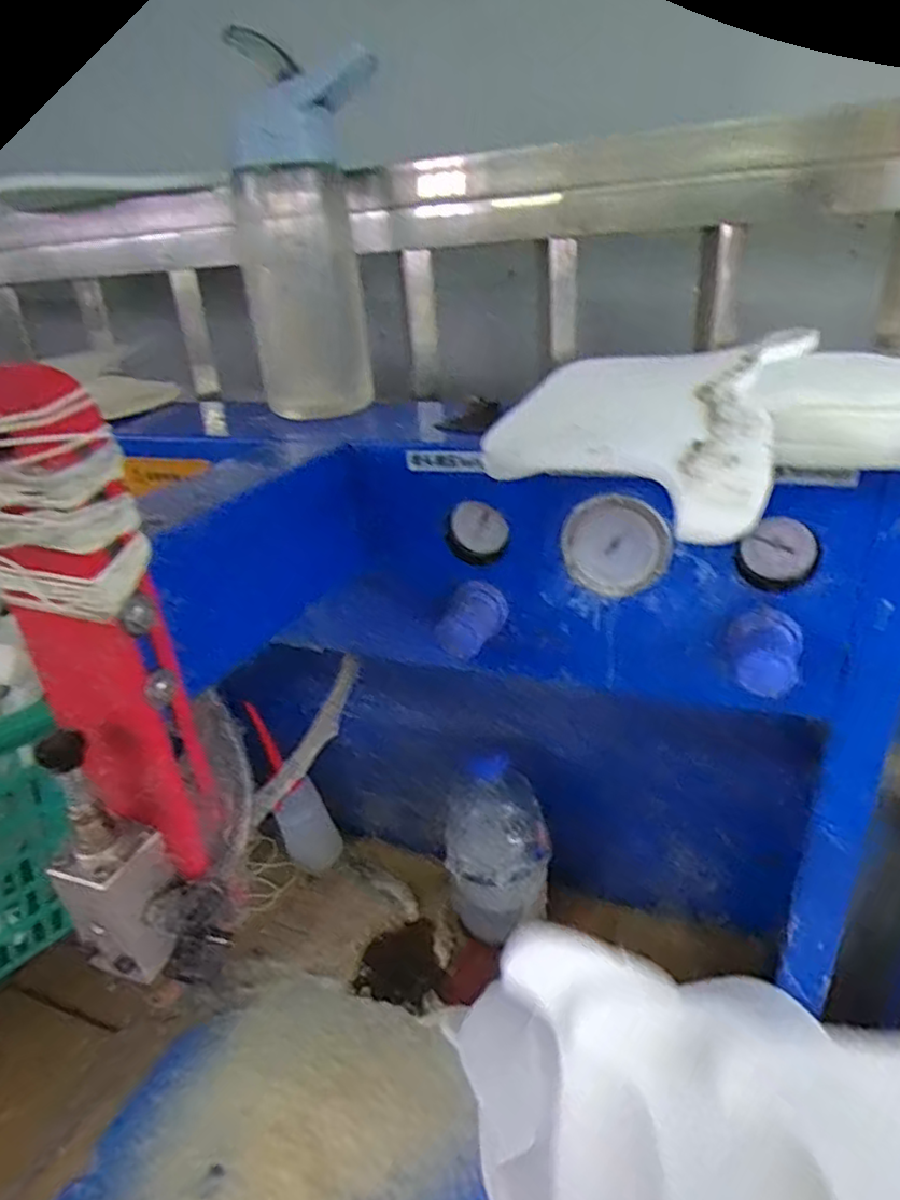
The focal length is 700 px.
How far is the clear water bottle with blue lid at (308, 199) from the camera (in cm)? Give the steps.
Endpoints: (289, 54), (289, 420)
Physical size ≈ 23.7 cm
Size in pixels = 420 − 54 = 366 px
Distance = focal length × physical size / size in pixels = 700 × 23.7 / 366 = 45.3 cm
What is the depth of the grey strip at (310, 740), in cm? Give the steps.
Endpoints: (358, 662), (253, 826)
Physical size ≈ 12.4 cm
Size in pixels = √((358 − 253)² + (826 − 662)²) = 195 px
Distance = focal length × physical size / size in pixels = 700 × 12.4 / 195 = 44.5 cm
